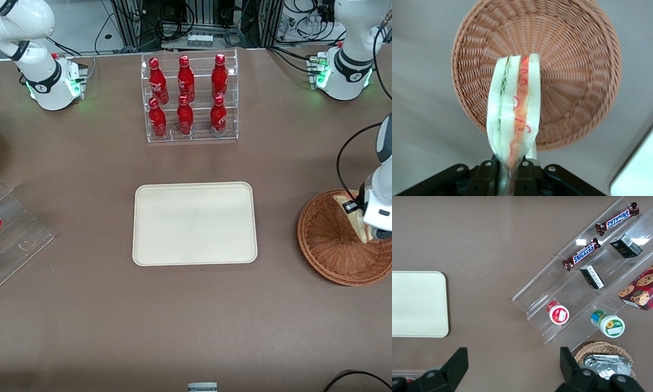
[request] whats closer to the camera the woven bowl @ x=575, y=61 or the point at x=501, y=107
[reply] the point at x=501, y=107
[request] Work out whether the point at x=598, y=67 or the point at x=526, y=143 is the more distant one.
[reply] the point at x=598, y=67
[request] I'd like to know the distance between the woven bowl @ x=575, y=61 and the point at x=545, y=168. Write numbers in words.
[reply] twenty-three centimetres
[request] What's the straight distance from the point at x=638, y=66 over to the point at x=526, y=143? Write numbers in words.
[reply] twenty-eight centimetres
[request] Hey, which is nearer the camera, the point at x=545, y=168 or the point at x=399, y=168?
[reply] the point at x=545, y=168
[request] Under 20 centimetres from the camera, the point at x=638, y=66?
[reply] no
